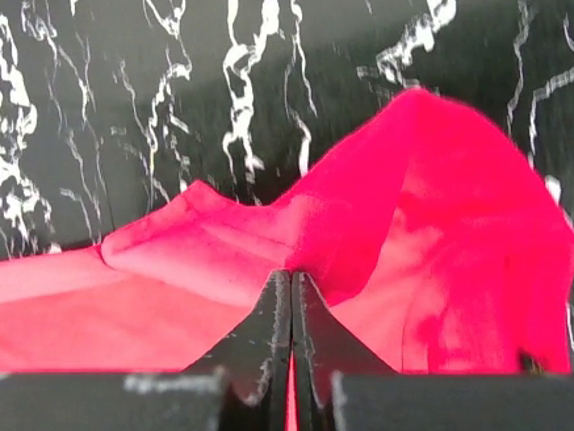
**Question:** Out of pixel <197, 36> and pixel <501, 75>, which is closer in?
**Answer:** pixel <501, 75>

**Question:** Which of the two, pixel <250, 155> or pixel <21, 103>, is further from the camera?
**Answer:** Pixel <21, 103> is further.

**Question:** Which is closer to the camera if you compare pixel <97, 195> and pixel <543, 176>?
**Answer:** That's pixel <543, 176>.

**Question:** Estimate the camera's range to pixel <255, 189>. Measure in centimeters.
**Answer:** Roughly 34.7 cm from the viewpoint.

